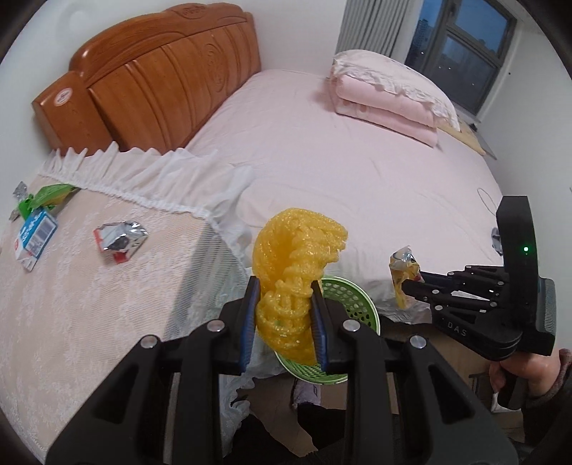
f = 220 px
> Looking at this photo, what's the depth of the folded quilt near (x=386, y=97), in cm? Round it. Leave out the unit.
84
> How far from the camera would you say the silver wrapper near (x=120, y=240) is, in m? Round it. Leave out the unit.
0.19
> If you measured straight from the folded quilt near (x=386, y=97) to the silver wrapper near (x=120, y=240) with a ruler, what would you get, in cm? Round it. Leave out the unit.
115
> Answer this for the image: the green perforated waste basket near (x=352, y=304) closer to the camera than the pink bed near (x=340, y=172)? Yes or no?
yes
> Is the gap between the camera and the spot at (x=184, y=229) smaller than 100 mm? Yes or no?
no
